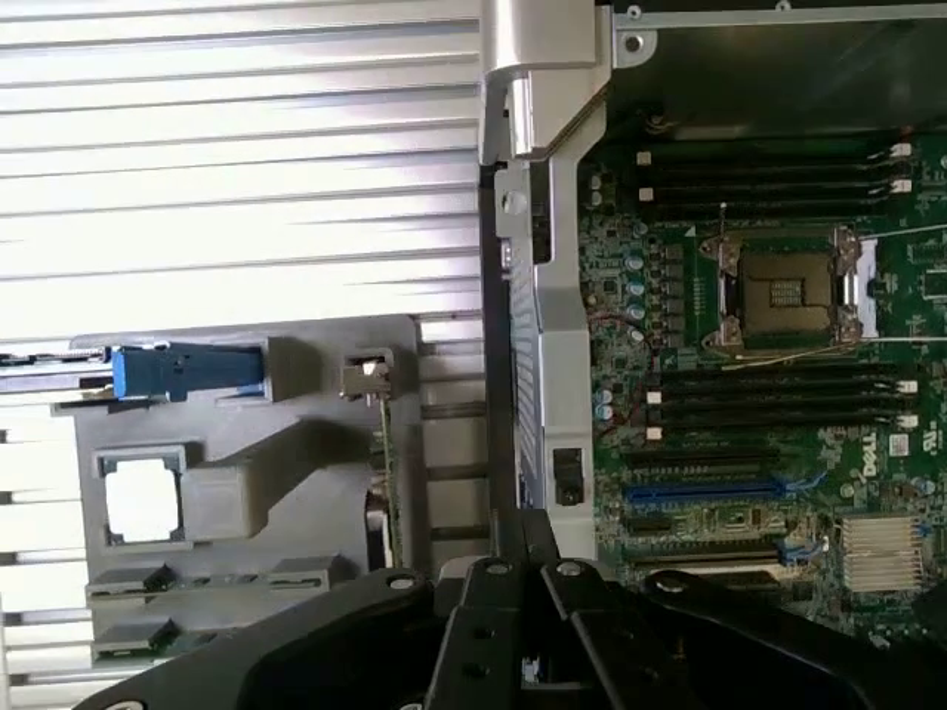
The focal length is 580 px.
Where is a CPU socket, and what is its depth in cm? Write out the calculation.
Pixel: (787, 287)
Endpoints: (719, 294), (858, 289)
Apparent size = √((858 − 719)² + (294 − 289)²) = 139 px
Actual size ≈ 8.2 cm
Depth = focal length × actual size ÷ apparent size = 580 × 8.2 ÷ 139 = 34.2 cm
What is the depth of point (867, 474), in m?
0.352
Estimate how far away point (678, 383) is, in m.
0.347
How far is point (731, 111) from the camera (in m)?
0.310
